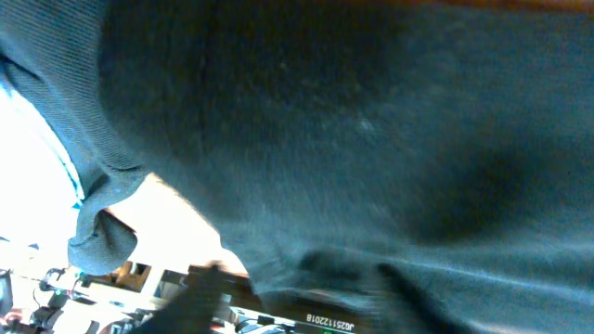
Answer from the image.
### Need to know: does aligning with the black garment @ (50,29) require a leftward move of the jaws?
yes

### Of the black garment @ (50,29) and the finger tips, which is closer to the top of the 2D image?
the black garment @ (50,29)

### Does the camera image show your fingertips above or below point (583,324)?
above

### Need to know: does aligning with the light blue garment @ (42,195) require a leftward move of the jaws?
yes

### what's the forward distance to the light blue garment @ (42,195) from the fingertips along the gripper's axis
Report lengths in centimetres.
6.5 centimetres

